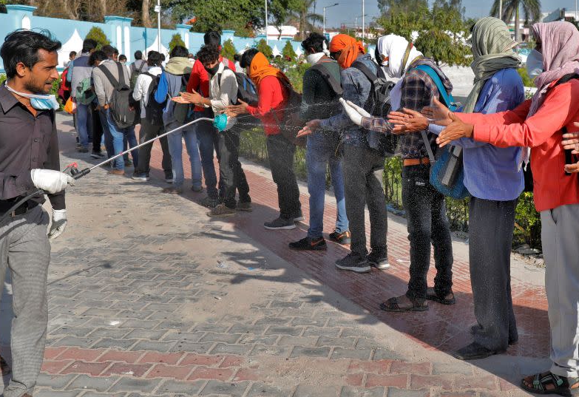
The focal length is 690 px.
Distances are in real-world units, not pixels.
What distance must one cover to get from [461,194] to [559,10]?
1.38 meters

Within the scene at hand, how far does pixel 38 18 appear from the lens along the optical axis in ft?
86.5

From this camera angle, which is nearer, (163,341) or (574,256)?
(574,256)

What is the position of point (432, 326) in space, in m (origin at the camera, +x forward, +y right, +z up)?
(4.96, 1.02, -0.91)

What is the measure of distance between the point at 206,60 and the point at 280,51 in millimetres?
42391

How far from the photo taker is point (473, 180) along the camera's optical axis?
13.6 feet

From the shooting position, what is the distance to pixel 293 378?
4179 mm

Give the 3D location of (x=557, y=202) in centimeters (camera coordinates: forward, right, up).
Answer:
(367, 141, -2)

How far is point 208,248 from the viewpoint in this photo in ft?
23.8

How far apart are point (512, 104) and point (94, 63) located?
8.96 m

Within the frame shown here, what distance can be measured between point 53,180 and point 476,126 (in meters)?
2.24

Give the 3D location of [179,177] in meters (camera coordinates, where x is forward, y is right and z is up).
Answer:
(10.03, -1.61, 0.31)

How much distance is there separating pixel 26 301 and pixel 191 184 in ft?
23.6

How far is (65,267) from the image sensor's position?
6.55m

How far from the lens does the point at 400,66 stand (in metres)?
5.10

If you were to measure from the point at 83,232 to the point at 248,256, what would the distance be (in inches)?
87.0

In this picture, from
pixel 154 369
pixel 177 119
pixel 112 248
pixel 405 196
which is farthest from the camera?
pixel 177 119

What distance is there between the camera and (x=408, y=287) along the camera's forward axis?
5321mm

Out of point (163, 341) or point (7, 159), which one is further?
point (163, 341)

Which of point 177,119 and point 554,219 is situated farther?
point 177,119

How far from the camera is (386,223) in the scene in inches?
245

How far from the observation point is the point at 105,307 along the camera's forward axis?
5.47 m

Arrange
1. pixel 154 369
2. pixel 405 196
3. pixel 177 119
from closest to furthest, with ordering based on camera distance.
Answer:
pixel 154 369 → pixel 405 196 → pixel 177 119
